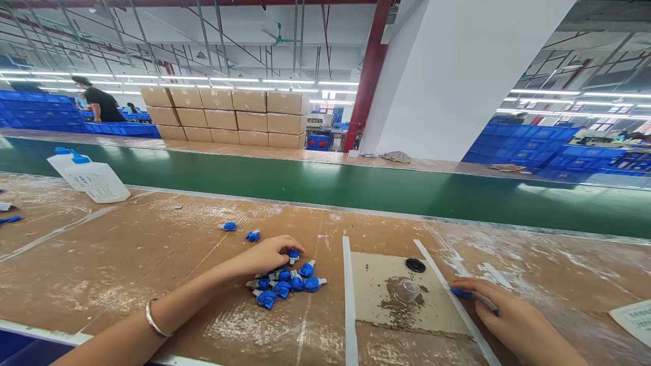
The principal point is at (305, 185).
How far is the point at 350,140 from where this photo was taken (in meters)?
1.963

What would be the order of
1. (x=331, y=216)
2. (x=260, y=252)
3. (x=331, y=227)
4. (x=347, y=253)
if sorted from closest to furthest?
1. (x=260, y=252)
2. (x=347, y=253)
3. (x=331, y=227)
4. (x=331, y=216)

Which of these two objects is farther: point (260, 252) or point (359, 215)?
point (359, 215)

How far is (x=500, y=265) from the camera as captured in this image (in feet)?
1.175

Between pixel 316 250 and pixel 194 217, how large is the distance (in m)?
0.365

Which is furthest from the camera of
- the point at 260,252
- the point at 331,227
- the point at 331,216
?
the point at 331,216

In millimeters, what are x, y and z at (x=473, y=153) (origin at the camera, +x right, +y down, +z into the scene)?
(1565, -403, 1518)

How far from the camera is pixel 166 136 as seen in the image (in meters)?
1.930

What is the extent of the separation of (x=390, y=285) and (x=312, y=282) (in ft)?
0.471

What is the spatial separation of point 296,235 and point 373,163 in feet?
3.325

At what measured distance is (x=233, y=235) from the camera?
0.399 meters

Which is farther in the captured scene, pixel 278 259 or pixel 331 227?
pixel 331 227

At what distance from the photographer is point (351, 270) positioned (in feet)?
1.052

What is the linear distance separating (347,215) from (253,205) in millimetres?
301

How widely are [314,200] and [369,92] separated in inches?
62.21

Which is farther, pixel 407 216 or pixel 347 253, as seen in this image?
pixel 407 216

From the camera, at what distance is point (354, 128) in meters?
1.892

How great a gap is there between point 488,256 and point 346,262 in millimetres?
345

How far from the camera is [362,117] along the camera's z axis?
184.1 centimetres

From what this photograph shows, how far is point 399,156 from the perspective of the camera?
1.222 m

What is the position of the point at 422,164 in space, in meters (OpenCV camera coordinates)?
(0.890, -0.219, 1.248)

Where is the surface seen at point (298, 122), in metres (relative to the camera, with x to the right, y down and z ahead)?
(-0.074, -0.757, 1.446)

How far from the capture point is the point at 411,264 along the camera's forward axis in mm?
336
